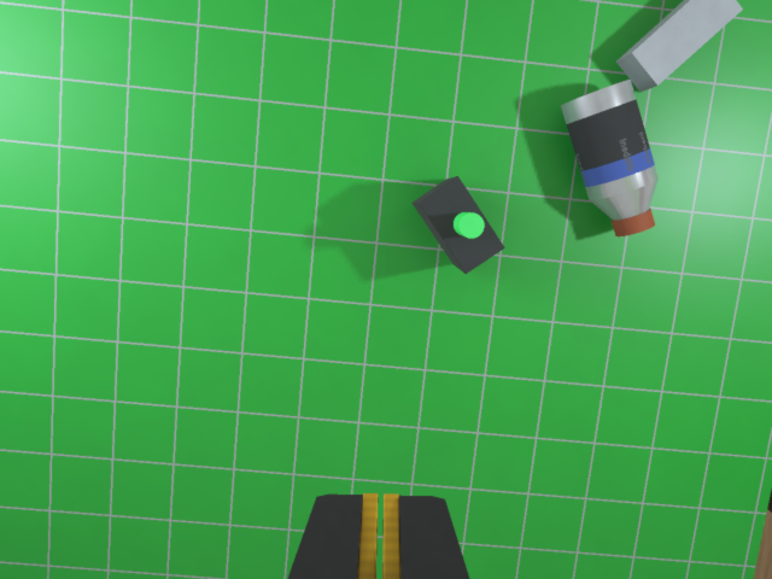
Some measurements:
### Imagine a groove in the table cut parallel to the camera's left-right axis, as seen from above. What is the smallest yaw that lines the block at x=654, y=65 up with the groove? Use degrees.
around 42°

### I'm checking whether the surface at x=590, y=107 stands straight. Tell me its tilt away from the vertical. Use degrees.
around 55°

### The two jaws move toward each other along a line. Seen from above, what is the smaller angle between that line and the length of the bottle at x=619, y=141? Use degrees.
around 69°

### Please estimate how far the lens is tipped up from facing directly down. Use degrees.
around 8°

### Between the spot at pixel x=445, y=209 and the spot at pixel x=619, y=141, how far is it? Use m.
around 0.138 m

